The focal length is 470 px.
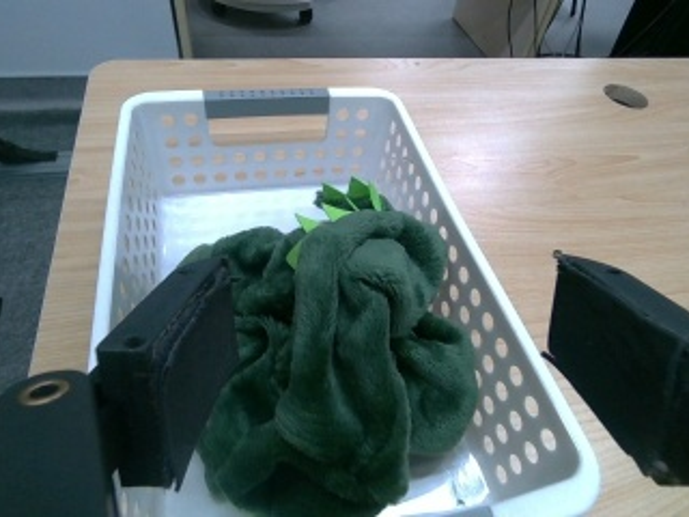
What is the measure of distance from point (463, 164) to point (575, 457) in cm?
27.4

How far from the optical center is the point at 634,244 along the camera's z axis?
0.36 metres

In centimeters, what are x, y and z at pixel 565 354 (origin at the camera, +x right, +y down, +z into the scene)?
(4.6, 2.0, 9.7)

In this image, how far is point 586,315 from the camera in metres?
0.09

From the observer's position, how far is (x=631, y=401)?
0.08 meters

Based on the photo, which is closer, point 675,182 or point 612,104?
point 675,182

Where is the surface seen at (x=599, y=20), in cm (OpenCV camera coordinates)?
(106.5, -99.4, 193.5)

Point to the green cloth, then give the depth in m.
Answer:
[341,356], 0.173 m

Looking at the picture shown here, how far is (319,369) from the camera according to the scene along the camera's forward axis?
0.544 feet

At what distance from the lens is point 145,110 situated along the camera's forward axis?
279mm

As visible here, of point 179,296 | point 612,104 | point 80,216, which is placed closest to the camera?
point 179,296

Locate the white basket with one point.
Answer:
(147,194)

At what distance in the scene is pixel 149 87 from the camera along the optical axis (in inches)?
16.43

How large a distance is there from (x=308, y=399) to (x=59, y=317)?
0.18 meters

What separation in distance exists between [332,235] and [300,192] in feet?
0.54

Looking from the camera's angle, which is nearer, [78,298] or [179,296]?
[179,296]

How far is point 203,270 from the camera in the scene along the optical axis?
0.09 m

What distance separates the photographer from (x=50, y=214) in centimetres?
105.6
